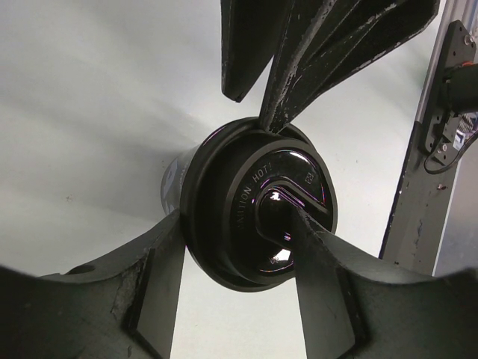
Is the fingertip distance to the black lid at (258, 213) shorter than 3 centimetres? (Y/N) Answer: Y
